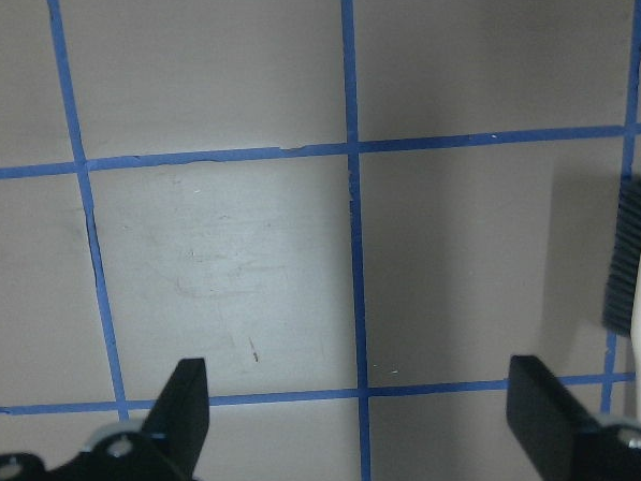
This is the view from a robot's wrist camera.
**How far away from the viewer does pixel (365, 408) sit? Roughly is fine.**
Approx. 50 cm.

**How far away from the viewer does pixel (525, 283) sit? Roughly is fine.**
Approx. 47 cm.

**How far away from the viewer does pixel (184, 98) sit? Roughly is fine.**
Approx. 43 cm.

